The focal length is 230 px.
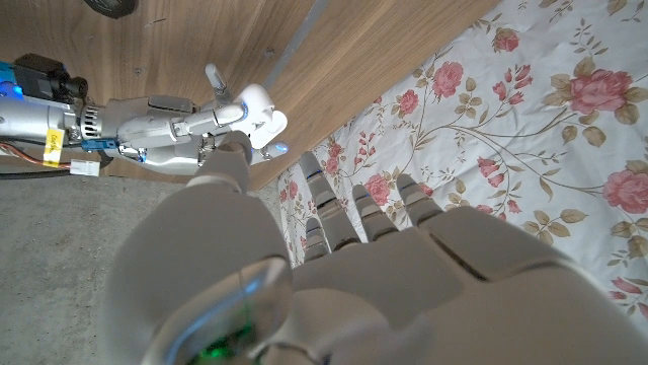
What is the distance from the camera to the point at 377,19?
39.1 cm

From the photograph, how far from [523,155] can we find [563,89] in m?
0.095

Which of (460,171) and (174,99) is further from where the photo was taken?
(460,171)

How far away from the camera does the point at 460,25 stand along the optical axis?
1.407 feet

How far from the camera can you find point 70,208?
651 millimetres

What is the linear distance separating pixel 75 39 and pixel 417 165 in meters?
0.635

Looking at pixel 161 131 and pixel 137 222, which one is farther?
pixel 137 222

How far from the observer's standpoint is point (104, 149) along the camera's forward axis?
231mm

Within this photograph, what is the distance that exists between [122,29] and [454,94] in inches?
22.86

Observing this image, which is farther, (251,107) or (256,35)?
(256,35)

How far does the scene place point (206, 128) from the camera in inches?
8.94

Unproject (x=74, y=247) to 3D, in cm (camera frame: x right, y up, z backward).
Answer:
(-68.2, -15.5, -63.1)

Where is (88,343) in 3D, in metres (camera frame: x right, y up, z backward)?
(-0.602, -0.374, -0.592)

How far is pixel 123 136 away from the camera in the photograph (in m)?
0.226

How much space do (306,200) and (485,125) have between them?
1.821 ft

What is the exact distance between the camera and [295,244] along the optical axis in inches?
33.52

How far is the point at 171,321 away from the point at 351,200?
626 millimetres

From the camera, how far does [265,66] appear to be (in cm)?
44.1

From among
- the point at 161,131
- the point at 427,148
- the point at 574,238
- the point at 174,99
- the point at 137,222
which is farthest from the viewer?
the point at 137,222

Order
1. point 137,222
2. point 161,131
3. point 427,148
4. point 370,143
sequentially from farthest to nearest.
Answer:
point 137,222, point 370,143, point 427,148, point 161,131

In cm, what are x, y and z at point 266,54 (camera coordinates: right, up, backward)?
(-9.5, 22.6, -41.7)

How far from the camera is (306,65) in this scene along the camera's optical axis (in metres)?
0.454

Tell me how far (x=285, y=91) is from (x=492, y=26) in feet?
1.334
